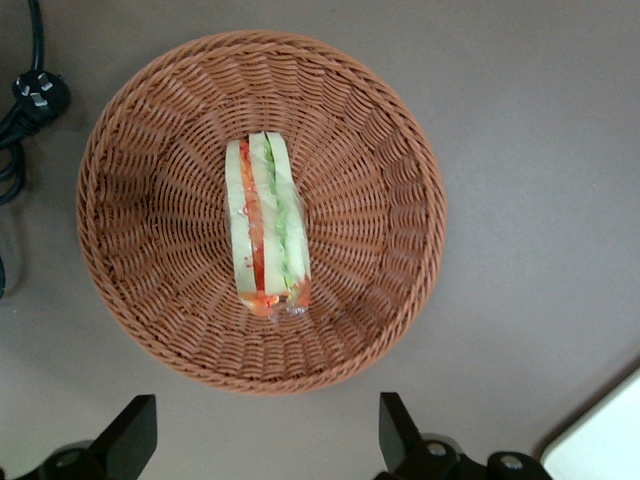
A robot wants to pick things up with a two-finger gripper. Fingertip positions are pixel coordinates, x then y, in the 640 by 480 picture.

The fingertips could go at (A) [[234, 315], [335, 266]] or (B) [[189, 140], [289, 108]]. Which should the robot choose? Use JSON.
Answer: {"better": "A", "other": "misses"}

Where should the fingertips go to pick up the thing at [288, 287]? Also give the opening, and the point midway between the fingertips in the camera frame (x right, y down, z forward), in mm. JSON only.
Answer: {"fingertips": [[222, 258], [317, 252]], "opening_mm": 65, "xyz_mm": [-36, 7, 263]}

